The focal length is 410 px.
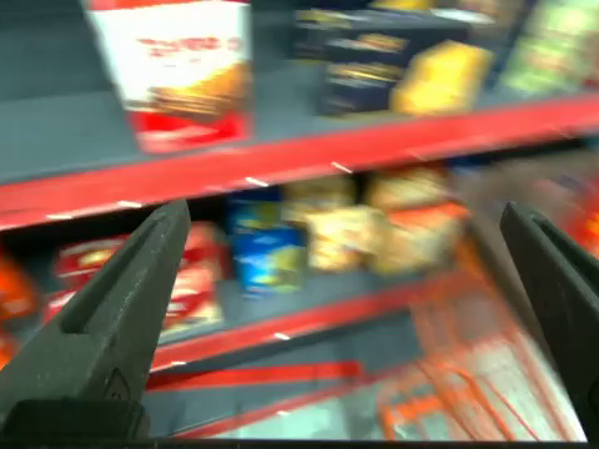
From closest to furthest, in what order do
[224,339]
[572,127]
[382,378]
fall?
[572,127] → [224,339] → [382,378]

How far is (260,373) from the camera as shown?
41.43 inches

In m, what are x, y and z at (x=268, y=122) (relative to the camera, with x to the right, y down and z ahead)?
(-0.029, -0.100, 0.406)

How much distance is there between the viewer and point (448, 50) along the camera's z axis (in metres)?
0.37

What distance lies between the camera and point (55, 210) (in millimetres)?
352

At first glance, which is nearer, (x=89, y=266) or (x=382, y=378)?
(x=89, y=266)

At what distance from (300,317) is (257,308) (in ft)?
0.24

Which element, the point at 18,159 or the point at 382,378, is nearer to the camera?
the point at 18,159

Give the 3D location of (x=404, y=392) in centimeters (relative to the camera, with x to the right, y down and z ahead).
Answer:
(27.3, 43.3, 104.0)

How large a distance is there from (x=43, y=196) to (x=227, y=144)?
15.6 centimetres

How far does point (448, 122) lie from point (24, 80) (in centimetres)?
45.2

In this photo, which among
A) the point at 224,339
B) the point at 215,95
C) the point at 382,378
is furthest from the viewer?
the point at 382,378

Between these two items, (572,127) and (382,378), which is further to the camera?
(382,378)

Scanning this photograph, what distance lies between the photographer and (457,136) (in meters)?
0.44

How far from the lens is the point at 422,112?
1.365 feet

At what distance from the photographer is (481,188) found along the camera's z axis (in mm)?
498

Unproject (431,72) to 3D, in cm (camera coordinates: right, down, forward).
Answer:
(12.6, -14.5, 38.4)

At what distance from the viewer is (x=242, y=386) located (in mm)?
1044

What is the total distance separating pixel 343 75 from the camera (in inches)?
14.31

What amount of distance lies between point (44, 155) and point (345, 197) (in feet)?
1.31

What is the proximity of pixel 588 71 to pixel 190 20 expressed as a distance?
450 mm

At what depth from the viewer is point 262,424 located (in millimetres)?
1044

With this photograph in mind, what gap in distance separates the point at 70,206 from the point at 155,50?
0.507 ft
